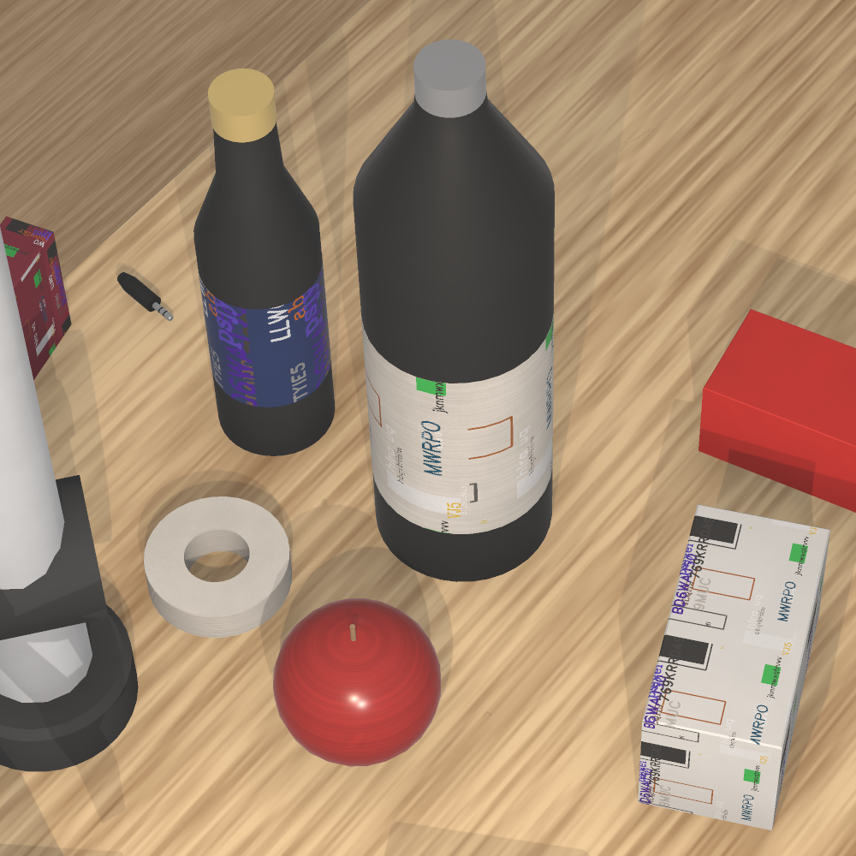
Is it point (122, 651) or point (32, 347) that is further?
point (32, 347)

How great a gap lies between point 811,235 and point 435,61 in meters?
0.41

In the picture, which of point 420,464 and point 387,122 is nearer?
point 420,464

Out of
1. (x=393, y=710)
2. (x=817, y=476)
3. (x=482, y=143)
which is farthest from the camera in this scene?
(x=817, y=476)

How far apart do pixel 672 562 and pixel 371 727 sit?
0.20 m

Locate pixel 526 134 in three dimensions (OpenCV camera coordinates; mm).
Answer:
(54, -162, 1614)

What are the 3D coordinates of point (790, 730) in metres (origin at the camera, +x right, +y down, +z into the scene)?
(0.165, 0.138, 1.335)

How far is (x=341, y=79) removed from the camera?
1645 mm

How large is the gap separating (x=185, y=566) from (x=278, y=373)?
0.10 meters

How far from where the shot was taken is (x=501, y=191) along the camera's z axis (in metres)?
1.24

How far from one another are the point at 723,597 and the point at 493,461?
124 mm

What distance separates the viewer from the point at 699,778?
4.334ft

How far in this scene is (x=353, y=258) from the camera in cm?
156.2

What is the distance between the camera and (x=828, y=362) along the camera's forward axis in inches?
56.82

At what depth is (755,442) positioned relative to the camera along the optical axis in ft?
4.75

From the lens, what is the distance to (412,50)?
1.66 meters

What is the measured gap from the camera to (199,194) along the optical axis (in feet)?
5.23
